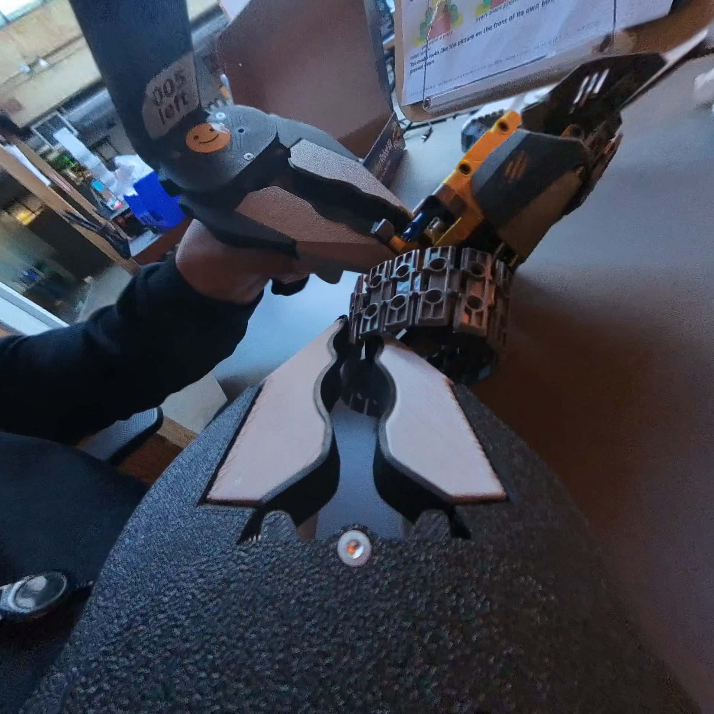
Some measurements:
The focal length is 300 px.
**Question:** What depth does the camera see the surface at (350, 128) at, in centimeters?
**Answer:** 56 cm

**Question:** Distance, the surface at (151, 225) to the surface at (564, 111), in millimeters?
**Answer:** 886 mm

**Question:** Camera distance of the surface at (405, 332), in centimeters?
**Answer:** 13 cm

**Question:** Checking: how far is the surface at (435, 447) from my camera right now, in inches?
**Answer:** 3 in

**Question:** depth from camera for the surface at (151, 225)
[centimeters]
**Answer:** 74 cm

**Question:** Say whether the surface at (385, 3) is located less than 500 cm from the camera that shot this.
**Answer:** yes

